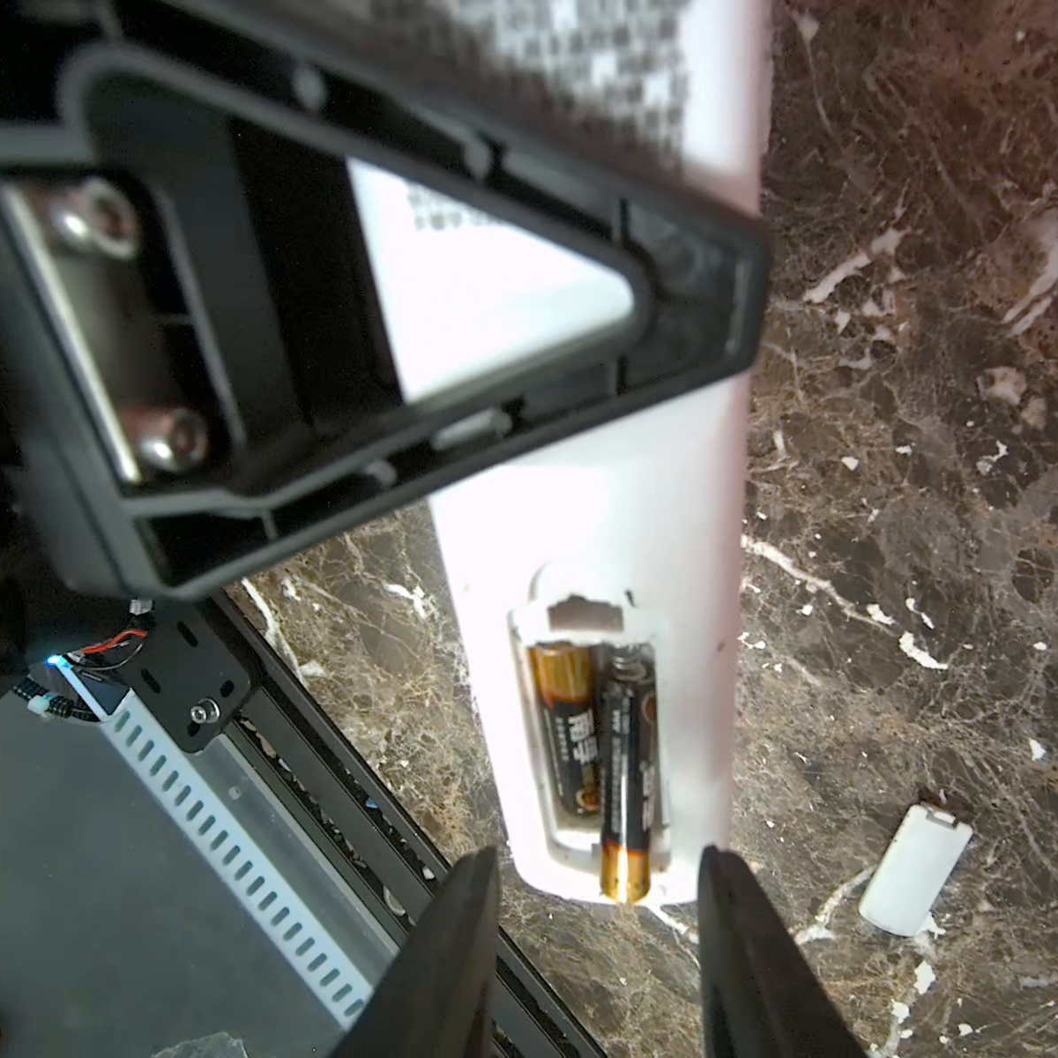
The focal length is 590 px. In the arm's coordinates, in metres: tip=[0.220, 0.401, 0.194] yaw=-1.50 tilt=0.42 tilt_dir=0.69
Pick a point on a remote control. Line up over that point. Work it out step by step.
Remote control: pixel (678, 512)
Spot straight below the gripper: (607, 833)
Gap right in the image ≈ 0.013 m
Gap up in the image ≈ 0.056 m
Image right, in the arm's axes = (cos(yaw), sin(yaw)) = (cos(-1.50), sin(-1.50)) = (0.071, -0.997)
Image up, in the arm's axes = (-sin(yaw), cos(yaw)) = (0.997, 0.071)
Move = gap right · image right + gap up · image up = 0.013 · (0.071, -0.997) + 0.056 · (0.997, 0.071) = (0.057, -0.009) m
Target = tip + move = (0.220, 0.401) + (0.057, -0.009) = (0.277, 0.392) m
Distance to move = √(0.057² + (-0.009)²) = 0.058 m
Lined up before moving (within 0.02 m)? 0.058 ≥ 0.02, so no
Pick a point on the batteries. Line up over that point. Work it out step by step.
Batteries: pixel (629, 761)
Spot straight below the gripper: (607, 833)
Gap right in the image ≈ 0.004 m
Gap up in the image ≈ 0.015 m
Image right, in the arm's axes = (cos(yaw), sin(yaw)) = (cos(-1.50), sin(-1.50)) = (0.071, -0.997)
Image up, in the arm's axes = (-sin(yaw), cos(yaw)) = (0.997, 0.071)
Move = gap right · image right + gap up · image up = 0.004 · (0.071, -0.997) + 0.015 · (0.997, 0.071) = (0.015, -0.003) m
Target = tip + move = (0.220, 0.401) + (0.015, -0.003) = (0.235, 0.398) m
Distance to move = √(0.015² + (-0.003)²) = 0.015 m
Lined up before moving (within 0.02 m)? 0.015 < 0.02, so yes
